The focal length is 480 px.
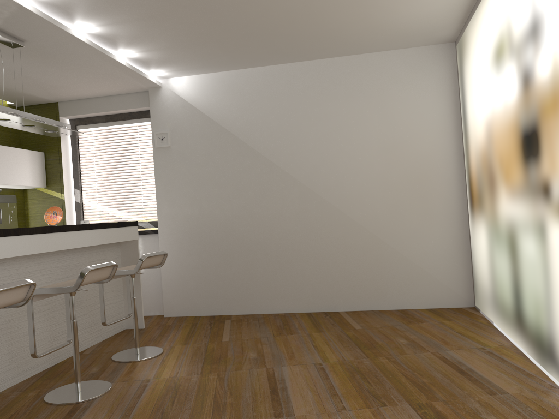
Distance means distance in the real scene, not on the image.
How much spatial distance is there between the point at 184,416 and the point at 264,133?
3351mm

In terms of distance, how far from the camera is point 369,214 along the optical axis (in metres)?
5.19

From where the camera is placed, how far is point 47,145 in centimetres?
600

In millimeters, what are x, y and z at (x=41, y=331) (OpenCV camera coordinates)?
(-1886, 966, 3832)

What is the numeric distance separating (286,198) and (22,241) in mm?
2732

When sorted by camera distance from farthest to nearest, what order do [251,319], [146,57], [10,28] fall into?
[251,319] → [146,57] → [10,28]

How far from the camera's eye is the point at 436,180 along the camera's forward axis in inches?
199

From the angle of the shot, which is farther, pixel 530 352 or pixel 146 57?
pixel 146 57

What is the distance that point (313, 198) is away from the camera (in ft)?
17.4

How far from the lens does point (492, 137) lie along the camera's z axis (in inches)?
148

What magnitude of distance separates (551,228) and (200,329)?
3369 mm

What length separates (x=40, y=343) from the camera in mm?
3814

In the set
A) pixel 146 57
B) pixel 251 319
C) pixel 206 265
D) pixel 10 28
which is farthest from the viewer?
pixel 206 265

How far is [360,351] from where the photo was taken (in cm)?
373

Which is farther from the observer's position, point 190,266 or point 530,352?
point 190,266

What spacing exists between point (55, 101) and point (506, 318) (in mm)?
5436

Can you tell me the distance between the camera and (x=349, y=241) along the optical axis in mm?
5228

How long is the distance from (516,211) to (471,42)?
68.8 inches

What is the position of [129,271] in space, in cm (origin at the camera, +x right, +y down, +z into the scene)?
(-120, 50, 387)

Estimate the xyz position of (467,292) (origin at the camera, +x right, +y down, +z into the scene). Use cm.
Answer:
(194, 86, 501)

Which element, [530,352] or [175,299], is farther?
[175,299]

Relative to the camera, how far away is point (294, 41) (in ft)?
15.3

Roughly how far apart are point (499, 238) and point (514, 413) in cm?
161
